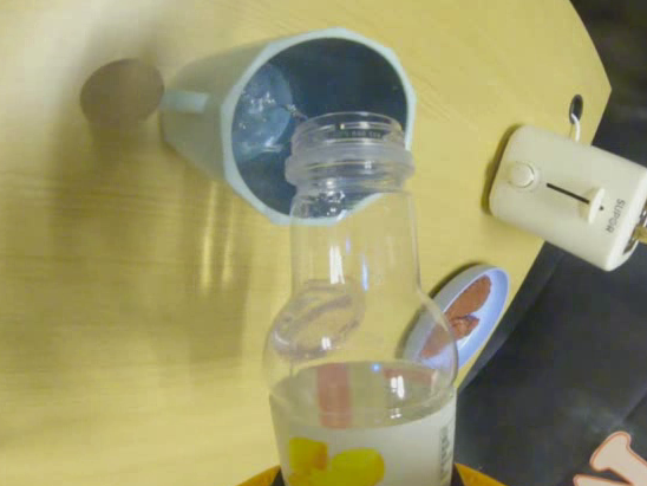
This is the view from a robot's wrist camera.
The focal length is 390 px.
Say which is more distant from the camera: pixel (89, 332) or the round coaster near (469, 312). Of pixel (89, 332) and the round coaster near (469, 312), the camera is farther from the round coaster near (469, 312).
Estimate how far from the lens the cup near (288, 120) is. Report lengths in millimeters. The cup near (288, 120) appears at a camera distance of 238 millimeters.
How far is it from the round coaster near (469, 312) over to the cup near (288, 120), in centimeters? A string stretched from the round coaster near (469, 312) to the cup near (288, 120) would measure 39.3 centimeters.
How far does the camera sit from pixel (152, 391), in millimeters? The distance from the camera to pixel (152, 391) is 280 millimeters.
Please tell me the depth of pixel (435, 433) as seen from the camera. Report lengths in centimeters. In camera coordinates, pixel (435, 433) has a depth of 9.2 centimeters.
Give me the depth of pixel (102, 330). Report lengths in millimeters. The estimated depth of pixel (102, 330) from the camera is 241 millimeters.
